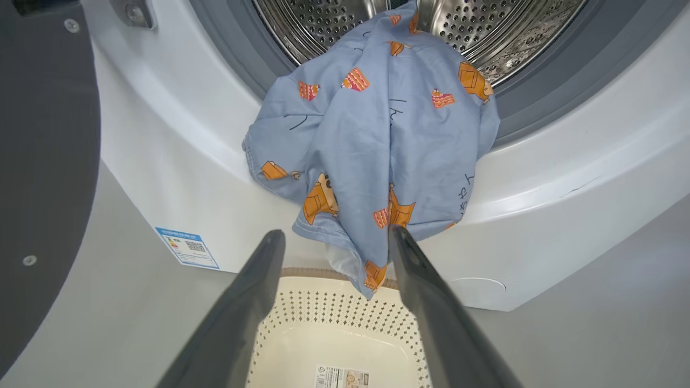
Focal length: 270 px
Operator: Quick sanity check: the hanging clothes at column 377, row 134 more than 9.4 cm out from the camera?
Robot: Yes.
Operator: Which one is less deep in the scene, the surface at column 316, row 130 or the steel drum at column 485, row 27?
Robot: The surface at column 316, row 130.
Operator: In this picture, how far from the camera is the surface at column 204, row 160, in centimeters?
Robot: 24.8 cm.
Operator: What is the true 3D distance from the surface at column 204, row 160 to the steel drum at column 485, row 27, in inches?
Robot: 19.8 in.
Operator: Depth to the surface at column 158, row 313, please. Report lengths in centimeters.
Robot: 41.4 cm.
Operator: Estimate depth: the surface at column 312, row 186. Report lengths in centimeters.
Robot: 22.6 cm.
